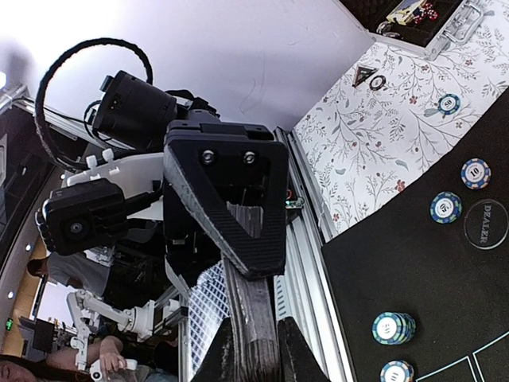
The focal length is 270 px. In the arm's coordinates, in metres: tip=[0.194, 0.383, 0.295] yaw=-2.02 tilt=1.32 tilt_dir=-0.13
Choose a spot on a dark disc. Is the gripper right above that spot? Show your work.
Dark disc: at (487, 219)
Where the gripper would land: (451, 333)
Gap right in the image ~ 0.092 m
Gap up in the image ~ 0.106 m
Image right, in the arm's axes = (cos(yaw), sin(yaw)) = (cos(-2.02), sin(-2.02)) = (-0.434, -0.901)
Image up, in the arm's axes = (-sin(yaw), cos(yaw)) = (0.901, -0.434)
Move = gap right * image right + gap up * image up = 0.092 * (-0.434, -0.901) + 0.106 * (0.901, -0.434) = (0.056, -0.129) m
New position = tip + move = (0.194, 0.383) + (0.056, -0.129) = (0.250, 0.254) m
Distance to move = sqrt(0.056**2 + (-0.129)**2) = 0.141 m
Lined up (within 0.02 m)? 0.141 >= 0.02, so no
